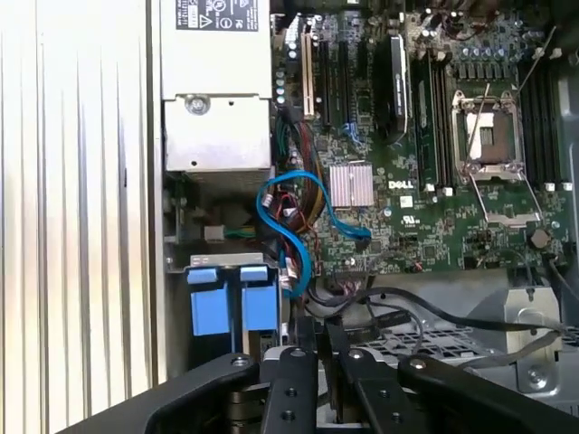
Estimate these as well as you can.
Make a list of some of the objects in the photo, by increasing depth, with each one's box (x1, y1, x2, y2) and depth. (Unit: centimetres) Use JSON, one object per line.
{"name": "blue plastic drive bracket", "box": [187, 269, 230, 336], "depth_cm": 21.6}
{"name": "blue plastic drive bracket", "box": [242, 284, 279, 331], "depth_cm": 21.9}
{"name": "black cable", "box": [458, 331, 561, 369], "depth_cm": 25.6}
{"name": "white ridged metal panel", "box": [0, 0, 153, 434], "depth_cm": 35.0}
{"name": "black cable", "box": [308, 282, 352, 307], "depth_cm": 35.2}
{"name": "white ridged metal panel", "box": [329, 165, 374, 208], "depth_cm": 36.1}
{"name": "black memory slot", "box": [412, 58, 439, 189], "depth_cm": 36.6}
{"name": "black memory slot", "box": [316, 41, 332, 127], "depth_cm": 36.7}
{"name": "black memory slot", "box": [337, 42, 352, 125], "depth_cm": 37.2}
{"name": "green motherboard", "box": [290, 12, 573, 276], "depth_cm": 37.5}
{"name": "black memory slot", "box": [432, 66, 452, 186], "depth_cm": 37.7}
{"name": "black memory slot", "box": [520, 62, 563, 188], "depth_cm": 39.1}

